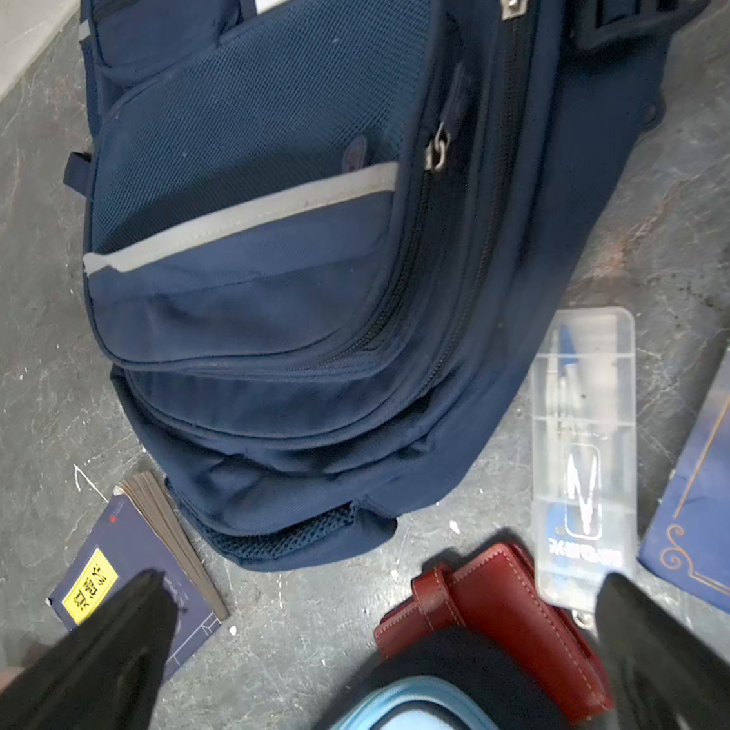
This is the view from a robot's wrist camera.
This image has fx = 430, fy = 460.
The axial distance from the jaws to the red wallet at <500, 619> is 7.6 centimeters.
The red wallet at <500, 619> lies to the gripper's right.
